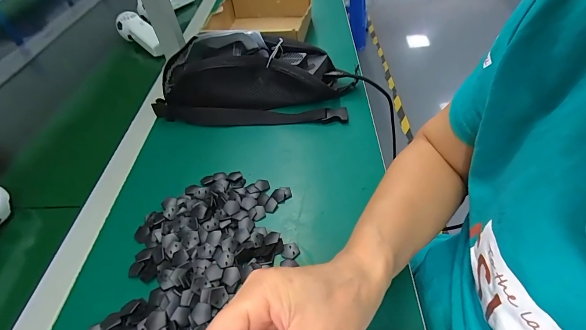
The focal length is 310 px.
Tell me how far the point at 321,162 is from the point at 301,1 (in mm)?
544

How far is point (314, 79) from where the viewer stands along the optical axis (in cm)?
46.5

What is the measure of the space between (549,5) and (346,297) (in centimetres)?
20.7

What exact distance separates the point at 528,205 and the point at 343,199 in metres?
0.199

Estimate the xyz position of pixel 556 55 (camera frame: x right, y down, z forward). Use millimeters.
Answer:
(157, -65, 180)

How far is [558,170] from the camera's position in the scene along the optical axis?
0.569 ft

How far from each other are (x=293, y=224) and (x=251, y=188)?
2.94 inches

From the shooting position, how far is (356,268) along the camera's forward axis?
0.659ft

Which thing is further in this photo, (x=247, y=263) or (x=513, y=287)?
(x=247, y=263)

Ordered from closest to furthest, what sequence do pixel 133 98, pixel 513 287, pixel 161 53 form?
pixel 513 287 < pixel 161 53 < pixel 133 98

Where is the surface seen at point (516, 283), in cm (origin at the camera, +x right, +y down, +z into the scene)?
(14.7, 7.7, 19.7)

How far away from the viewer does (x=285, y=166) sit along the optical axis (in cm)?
41.5

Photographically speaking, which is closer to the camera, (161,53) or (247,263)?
(247,263)

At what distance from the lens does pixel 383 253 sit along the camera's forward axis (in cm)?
21.2

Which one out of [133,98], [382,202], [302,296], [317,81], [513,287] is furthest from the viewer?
[133,98]

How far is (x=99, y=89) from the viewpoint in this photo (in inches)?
32.35

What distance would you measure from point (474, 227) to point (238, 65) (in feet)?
1.217

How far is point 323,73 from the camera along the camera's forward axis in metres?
0.495

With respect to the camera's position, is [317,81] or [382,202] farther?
[317,81]

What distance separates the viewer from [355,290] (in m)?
0.182

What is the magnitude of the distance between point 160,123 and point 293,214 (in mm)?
284

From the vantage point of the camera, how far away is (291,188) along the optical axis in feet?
1.253

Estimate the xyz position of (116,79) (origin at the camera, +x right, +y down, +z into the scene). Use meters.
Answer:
(-0.444, -0.214, 0.778)
